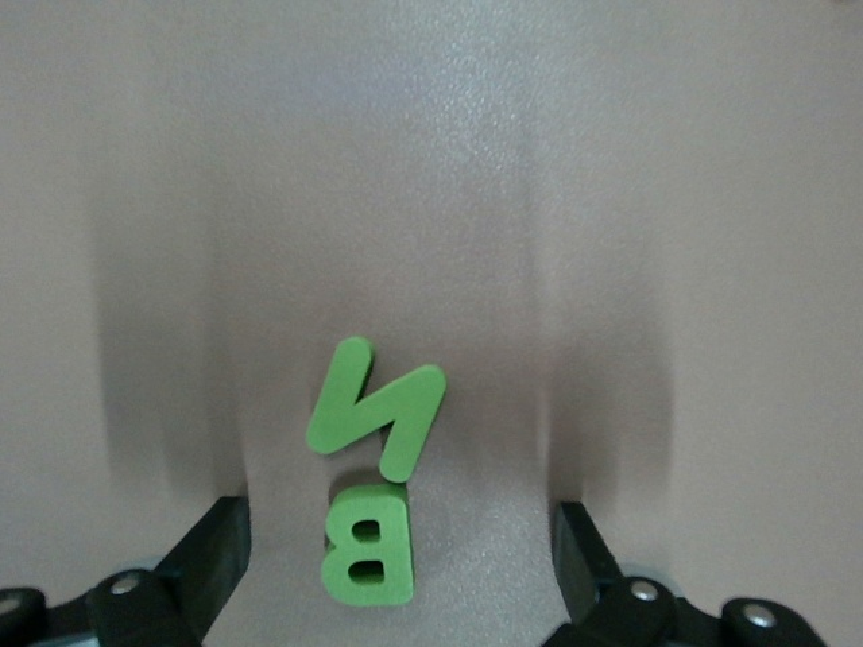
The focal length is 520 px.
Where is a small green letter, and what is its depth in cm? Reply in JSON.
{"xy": [367, 569], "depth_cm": 14.4}
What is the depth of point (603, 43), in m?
0.131
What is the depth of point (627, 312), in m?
0.138
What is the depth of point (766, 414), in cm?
14.0
